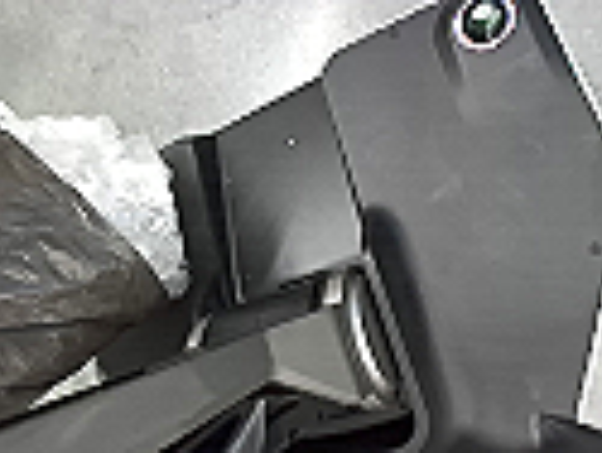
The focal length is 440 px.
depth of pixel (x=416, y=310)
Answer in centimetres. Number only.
38.7
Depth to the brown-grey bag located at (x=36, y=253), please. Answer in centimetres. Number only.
38.9
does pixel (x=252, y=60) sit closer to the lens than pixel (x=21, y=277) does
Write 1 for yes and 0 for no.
0
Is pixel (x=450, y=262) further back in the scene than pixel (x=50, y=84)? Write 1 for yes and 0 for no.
0
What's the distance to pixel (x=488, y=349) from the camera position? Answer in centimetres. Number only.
36.0
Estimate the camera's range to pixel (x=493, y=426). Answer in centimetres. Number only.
35.9
